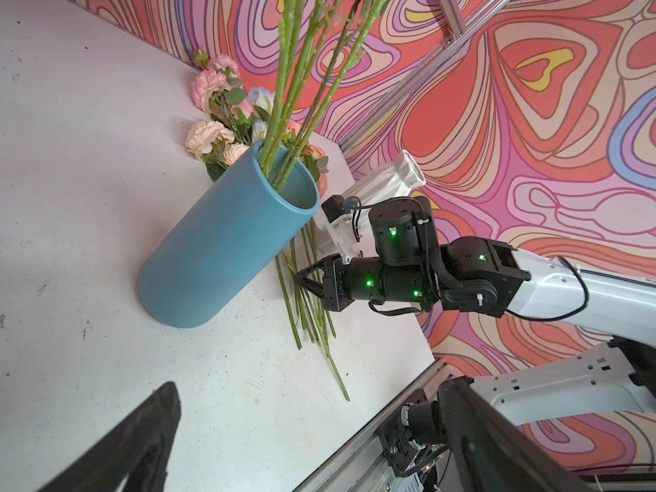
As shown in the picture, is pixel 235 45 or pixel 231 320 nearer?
pixel 231 320

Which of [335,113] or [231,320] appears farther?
[335,113]

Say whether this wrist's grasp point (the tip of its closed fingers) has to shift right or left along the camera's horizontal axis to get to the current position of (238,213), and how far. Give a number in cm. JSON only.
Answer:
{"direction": "left", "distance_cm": 6.3}

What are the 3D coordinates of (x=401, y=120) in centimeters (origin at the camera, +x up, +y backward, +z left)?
(37.9, -89.7, -23.2)

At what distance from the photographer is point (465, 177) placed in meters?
0.78

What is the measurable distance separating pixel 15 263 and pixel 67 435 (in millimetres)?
147

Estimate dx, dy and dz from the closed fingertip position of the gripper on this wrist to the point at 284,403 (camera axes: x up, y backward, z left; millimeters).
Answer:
(-147, -271, 53)

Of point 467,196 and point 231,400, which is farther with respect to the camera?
point 467,196

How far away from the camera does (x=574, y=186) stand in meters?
0.64

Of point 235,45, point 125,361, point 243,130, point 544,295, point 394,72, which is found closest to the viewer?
point 125,361

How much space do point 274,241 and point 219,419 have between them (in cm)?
21.2

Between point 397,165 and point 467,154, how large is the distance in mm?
409

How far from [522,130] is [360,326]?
1.971ft

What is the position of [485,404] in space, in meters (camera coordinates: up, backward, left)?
(-0.044, -0.085, -0.046)

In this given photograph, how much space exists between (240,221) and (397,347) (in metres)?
0.54

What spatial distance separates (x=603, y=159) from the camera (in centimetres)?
61.6

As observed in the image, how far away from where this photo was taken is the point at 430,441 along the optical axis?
1.602 feet

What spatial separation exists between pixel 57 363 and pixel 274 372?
23.0 centimetres

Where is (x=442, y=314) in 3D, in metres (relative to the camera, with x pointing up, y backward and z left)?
(-0.179, -0.799, -0.319)

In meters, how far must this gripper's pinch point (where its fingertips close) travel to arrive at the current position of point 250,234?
0.14

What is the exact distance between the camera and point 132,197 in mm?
336

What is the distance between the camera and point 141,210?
336mm

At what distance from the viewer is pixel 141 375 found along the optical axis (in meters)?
0.26

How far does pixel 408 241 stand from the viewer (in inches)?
12.46

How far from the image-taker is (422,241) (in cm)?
31.6

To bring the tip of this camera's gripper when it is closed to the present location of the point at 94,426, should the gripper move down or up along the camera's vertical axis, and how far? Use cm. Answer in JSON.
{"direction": "down", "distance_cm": 9.5}

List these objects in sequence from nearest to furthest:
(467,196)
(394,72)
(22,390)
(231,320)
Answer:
(22,390)
(231,320)
(467,196)
(394,72)
